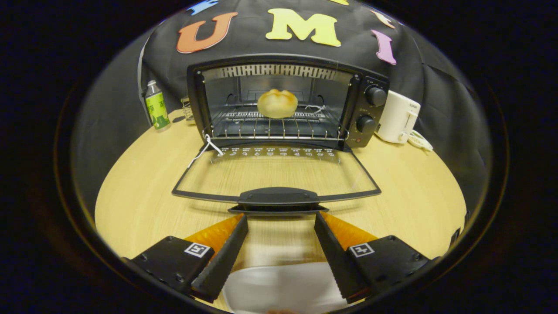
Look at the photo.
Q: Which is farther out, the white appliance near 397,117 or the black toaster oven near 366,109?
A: white appliance
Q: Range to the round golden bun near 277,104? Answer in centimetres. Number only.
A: 20.9
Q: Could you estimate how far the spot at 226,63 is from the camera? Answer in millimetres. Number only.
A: 139
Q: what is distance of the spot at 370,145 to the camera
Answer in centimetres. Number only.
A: 30.8
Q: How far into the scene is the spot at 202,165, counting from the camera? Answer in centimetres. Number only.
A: 23.3
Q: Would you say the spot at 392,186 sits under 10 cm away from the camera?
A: No.
